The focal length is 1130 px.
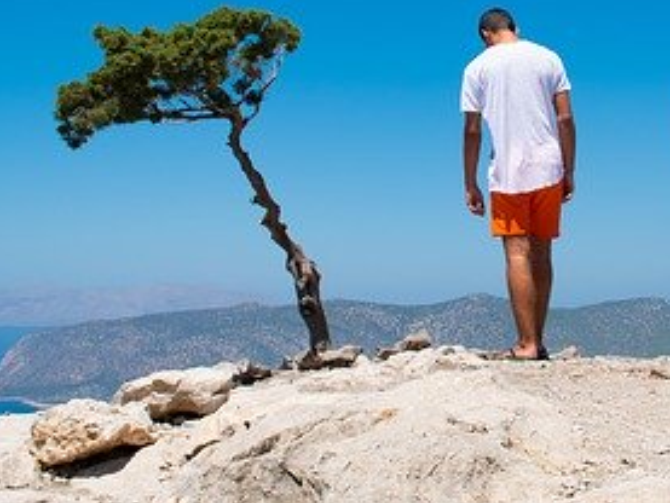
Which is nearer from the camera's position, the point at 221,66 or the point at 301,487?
the point at 301,487

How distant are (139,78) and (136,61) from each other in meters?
0.37

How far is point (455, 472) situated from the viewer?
7.79 m

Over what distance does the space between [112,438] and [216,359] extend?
384 centimetres

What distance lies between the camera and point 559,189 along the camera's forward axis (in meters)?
10.7

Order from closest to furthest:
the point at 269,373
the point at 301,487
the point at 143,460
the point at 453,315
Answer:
the point at 301,487 → the point at 143,460 → the point at 269,373 → the point at 453,315

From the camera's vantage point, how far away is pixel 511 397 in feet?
29.2

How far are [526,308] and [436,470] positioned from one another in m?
3.41

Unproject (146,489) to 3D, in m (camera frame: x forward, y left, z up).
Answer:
(9.45, 1.45, -1.86)

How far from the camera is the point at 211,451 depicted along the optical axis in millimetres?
9564

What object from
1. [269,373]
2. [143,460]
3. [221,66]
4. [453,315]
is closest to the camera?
[143,460]

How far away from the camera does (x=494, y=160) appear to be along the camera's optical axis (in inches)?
422

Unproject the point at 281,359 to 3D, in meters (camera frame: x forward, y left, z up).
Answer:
(13.64, 0.59, -1.24)

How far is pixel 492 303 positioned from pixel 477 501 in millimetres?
35258

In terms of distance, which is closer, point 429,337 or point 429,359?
point 429,359

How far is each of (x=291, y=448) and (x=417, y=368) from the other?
95.6 inches

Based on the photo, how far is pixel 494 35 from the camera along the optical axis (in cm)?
1093

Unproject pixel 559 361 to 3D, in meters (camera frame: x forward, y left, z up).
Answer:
(11.03, -2.19, -1.08)

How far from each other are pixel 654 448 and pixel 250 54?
12719 mm

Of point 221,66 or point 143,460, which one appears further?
point 221,66

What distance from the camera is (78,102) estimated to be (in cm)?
1971

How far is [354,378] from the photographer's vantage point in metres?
10.8

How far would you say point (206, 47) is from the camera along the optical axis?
18862 millimetres
